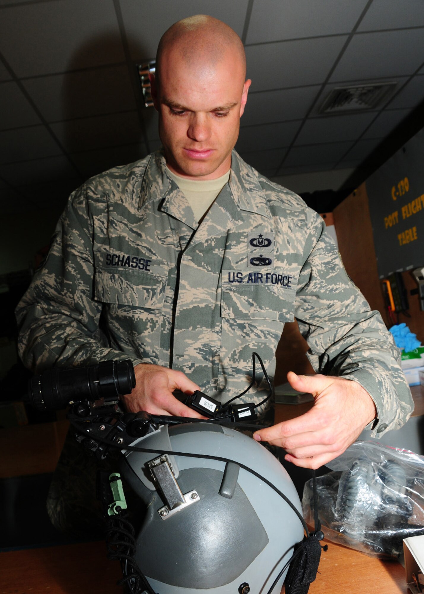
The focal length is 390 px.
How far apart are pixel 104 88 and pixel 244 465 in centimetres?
290

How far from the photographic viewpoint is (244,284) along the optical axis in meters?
1.04

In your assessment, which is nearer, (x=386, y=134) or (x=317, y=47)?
(x=317, y=47)

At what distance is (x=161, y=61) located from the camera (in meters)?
0.93

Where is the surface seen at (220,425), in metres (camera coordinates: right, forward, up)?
(0.01, 0.67, -0.22)

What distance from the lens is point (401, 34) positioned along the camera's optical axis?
2.52 m

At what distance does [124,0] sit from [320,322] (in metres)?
2.04

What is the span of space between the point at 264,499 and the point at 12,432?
6.81 ft

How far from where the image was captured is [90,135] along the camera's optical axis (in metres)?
3.42

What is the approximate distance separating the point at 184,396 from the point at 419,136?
6.38ft

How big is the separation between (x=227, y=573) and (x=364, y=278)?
2.61 metres

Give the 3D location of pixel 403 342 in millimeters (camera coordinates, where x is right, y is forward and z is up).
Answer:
(973, 2010, -230)

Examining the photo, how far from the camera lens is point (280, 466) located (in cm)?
69

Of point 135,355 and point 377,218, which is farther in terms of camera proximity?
point 377,218

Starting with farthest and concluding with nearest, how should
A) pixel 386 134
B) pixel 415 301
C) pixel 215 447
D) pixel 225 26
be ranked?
pixel 386 134
pixel 415 301
pixel 225 26
pixel 215 447

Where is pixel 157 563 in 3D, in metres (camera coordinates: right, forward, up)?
(-0.08, 0.56, -0.37)

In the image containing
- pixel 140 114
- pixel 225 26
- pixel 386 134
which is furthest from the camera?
pixel 386 134

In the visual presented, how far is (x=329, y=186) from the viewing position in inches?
198

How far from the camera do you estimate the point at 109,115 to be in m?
3.13

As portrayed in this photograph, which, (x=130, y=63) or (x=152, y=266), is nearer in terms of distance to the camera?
(x=152, y=266)

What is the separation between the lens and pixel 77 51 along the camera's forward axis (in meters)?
2.38

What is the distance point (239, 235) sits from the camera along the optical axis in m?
1.06

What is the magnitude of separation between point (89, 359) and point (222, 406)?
0.31 m
